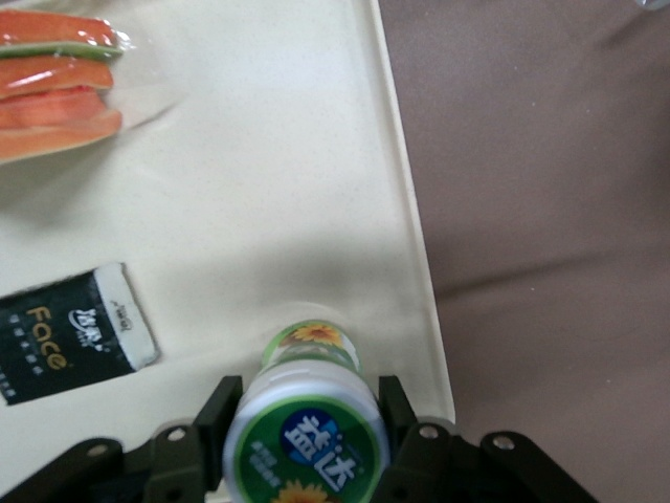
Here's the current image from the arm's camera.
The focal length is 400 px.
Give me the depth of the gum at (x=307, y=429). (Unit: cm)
Roughly 12.0 cm
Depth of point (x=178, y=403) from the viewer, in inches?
Roughly 8.8 in
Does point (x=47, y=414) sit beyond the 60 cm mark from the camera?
Nope
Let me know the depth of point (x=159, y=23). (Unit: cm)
Roughly 18.7 cm
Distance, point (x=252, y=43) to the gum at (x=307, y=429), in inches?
Roughly 6.6 in
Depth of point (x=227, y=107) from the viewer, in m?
Roughly 0.192 m
